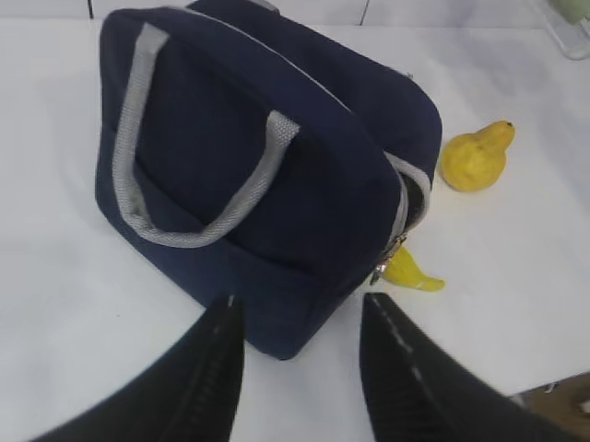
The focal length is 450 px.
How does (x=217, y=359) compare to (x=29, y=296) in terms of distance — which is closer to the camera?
(x=217, y=359)

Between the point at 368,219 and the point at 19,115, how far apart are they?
0.985 ft

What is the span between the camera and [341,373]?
333 millimetres

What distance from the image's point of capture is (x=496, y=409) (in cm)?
6.9

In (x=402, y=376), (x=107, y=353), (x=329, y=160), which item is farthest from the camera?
(x=107, y=353)

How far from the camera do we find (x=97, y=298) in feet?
0.986

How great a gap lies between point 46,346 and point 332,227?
18.8 cm

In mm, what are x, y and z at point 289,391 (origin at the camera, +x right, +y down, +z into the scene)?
(-4, 127, 312)

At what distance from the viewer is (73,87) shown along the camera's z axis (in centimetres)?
39.6

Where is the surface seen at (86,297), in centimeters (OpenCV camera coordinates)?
(-13.6, 6.0, 29.8)

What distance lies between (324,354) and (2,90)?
330 mm

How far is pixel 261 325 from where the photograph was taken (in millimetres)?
291

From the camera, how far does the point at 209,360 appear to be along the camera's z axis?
0.084 meters

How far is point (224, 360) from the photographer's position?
9.3cm

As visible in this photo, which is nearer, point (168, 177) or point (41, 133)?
point (168, 177)

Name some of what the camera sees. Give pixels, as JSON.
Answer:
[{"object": "pear", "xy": [475, 159]}]

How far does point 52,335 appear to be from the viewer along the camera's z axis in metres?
0.278

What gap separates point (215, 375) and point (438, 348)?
1.70 inches
